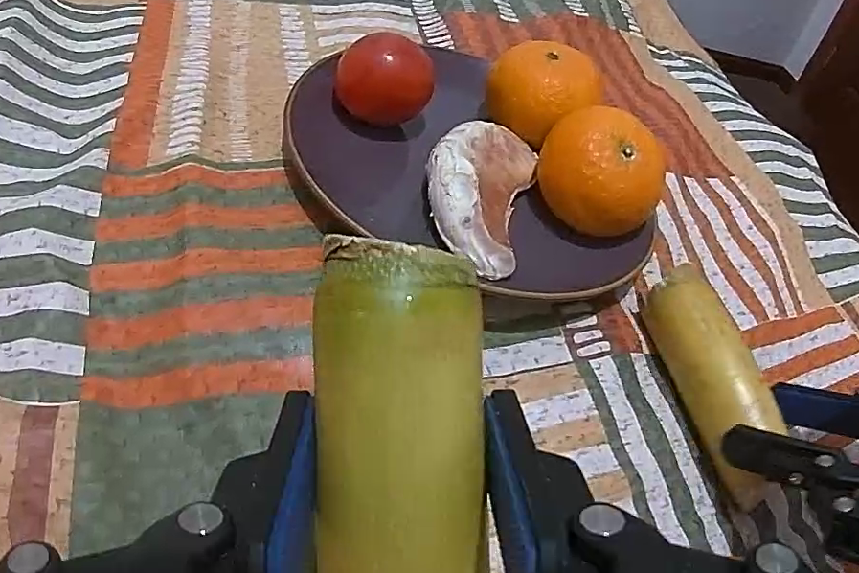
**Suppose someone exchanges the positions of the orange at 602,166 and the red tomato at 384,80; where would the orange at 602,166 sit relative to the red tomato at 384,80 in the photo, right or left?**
left

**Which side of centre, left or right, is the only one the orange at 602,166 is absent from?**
left

